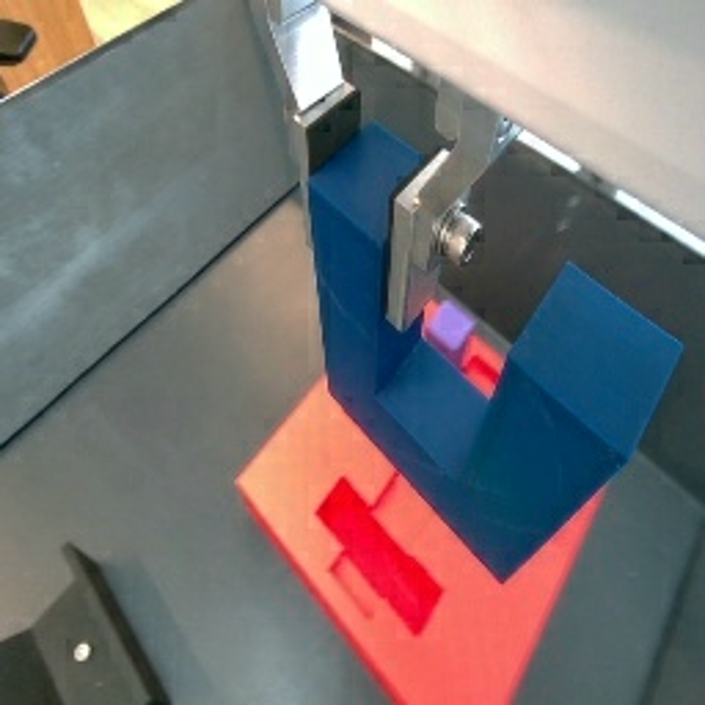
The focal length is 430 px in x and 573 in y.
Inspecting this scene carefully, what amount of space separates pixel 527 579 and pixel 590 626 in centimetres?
8.8

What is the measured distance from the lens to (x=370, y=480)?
35.7cm

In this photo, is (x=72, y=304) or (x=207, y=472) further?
(x=72, y=304)

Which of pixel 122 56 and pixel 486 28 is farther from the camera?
pixel 122 56

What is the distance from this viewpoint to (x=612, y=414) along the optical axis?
3.72 inches

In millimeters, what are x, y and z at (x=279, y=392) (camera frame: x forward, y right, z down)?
(454, -69, 32)

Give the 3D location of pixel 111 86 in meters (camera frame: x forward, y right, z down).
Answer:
(0.476, -0.261, -0.223)

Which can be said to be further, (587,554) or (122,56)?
(122,56)

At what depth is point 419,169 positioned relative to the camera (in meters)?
0.114

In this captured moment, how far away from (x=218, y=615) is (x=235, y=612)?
1.4cm

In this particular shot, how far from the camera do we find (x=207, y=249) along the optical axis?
53.1 cm

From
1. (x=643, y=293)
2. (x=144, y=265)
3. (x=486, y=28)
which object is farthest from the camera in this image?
(x=144, y=265)

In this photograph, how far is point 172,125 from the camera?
0.508 meters

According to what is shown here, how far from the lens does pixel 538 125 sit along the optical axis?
0.070 m

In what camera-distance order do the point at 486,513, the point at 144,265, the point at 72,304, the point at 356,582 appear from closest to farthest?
the point at 486,513
the point at 356,582
the point at 72,304
the point at 144,265

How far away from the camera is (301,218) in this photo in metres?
0.568

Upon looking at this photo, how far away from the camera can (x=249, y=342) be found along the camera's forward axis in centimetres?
48.2

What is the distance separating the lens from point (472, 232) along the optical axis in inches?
4.31

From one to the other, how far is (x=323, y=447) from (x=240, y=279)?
22.7cm

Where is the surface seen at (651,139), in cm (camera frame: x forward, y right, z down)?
(6.0, 4.4, -2.3)

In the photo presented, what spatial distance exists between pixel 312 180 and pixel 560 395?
0.083 m

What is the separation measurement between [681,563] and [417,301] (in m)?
0.399

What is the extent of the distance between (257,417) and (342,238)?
0.332 meters
